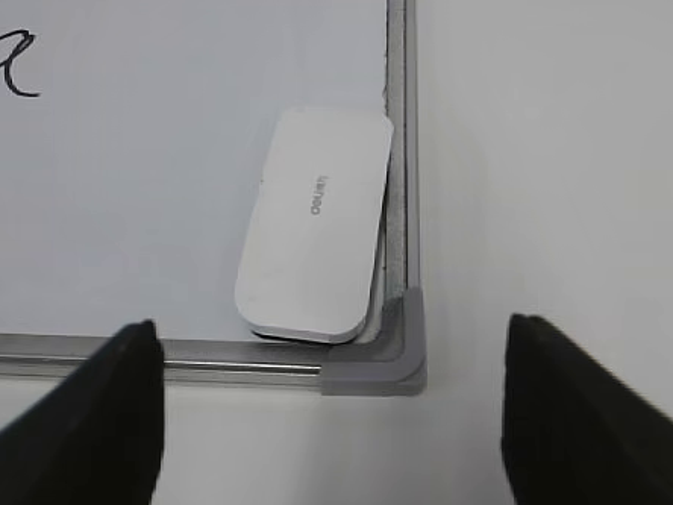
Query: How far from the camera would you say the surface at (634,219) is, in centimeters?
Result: 37.9 cm
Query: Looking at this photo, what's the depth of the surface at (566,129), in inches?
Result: 16.2 in
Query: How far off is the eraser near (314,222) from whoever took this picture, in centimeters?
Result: 36.2 cm
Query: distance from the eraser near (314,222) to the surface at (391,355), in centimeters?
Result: 7.6 cm
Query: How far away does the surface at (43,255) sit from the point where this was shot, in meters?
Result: 0.377 m
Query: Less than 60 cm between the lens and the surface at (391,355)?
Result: yes
